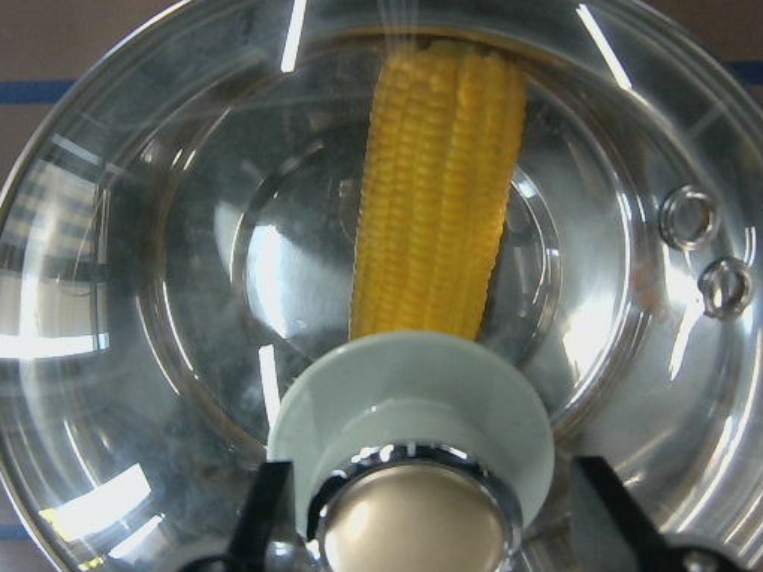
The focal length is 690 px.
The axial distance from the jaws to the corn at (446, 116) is 0.059 m.
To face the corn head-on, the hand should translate 0.008 m right and 0.090 m up.
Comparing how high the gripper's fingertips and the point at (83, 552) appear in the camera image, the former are higher.
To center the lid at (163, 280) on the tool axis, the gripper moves 0.094 m left and 0.032 m up.
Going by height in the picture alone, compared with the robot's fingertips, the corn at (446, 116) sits higher.
